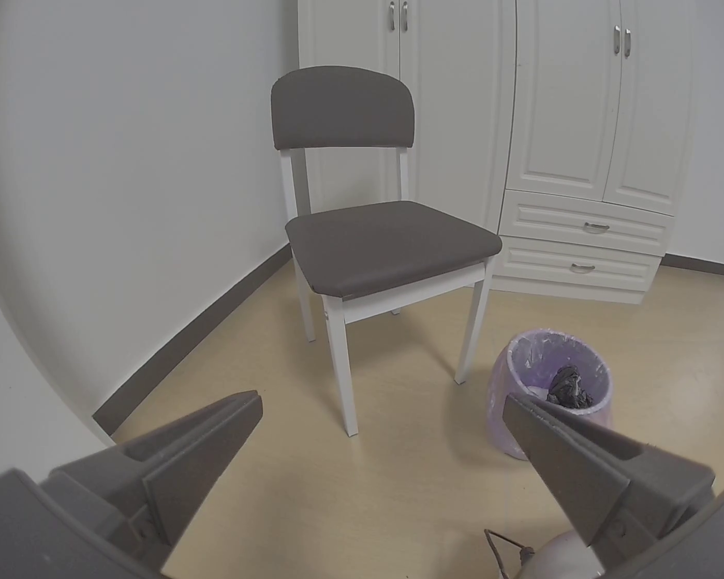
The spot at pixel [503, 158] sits 80.1 cm from the camera.
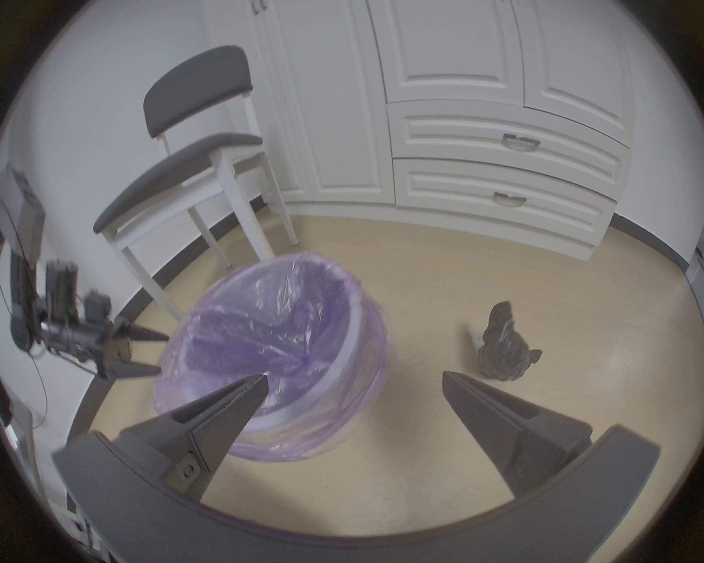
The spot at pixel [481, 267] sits 50.6 cm from the camera.
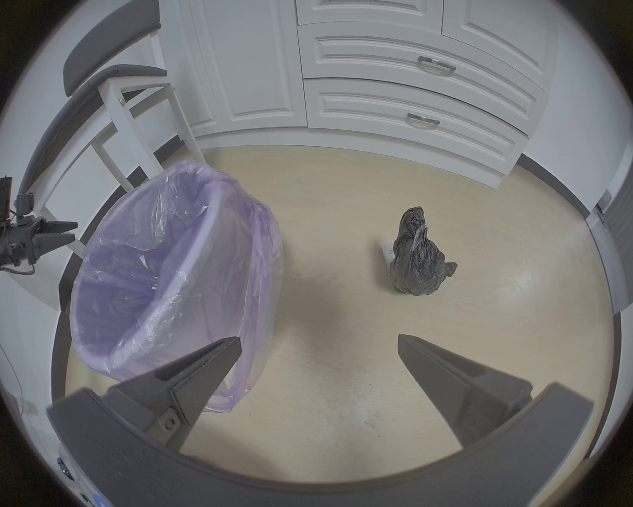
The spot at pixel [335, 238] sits 38.8 cm from the camera.
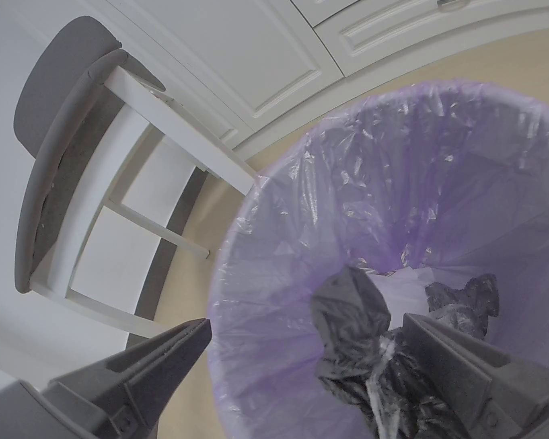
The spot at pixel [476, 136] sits 8.2 cm from the camera.
